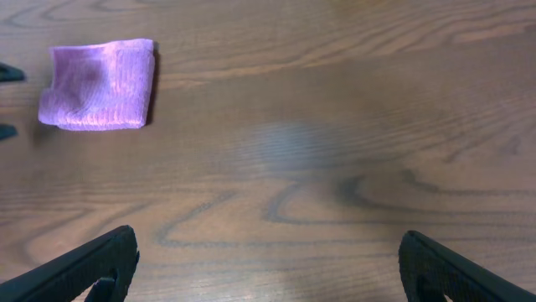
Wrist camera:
Q1. State the distance between the gripper fingertips and the purple cloth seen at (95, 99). (Unit: inches)
A1. 16.6

